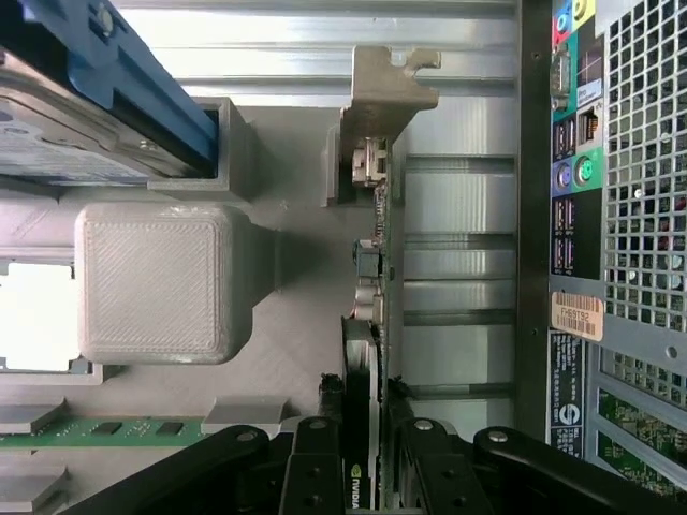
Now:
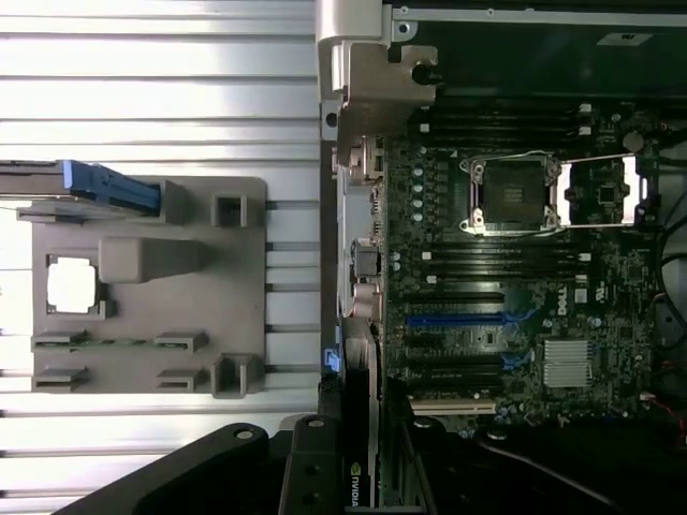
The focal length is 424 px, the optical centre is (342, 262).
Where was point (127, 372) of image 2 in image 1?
hidden
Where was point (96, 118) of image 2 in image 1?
out of view
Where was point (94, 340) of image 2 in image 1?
[83, 422]
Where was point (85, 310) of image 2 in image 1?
[64, 366]
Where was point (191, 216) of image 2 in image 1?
[268, 183]
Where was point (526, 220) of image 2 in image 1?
out of view
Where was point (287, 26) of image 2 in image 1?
out of view
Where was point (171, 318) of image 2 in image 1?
[228, 377]
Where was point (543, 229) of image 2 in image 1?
out of view
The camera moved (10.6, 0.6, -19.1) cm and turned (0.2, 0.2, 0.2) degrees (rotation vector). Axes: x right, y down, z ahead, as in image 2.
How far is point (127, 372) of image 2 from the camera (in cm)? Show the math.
Match in image 1: hidden, so can't triangulate
Estimated depth ≈ 40.3 cm
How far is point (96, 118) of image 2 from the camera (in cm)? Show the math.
Match in image 1: out of view, so can't triangulate
Estimated depth ≈ 40.3 cm
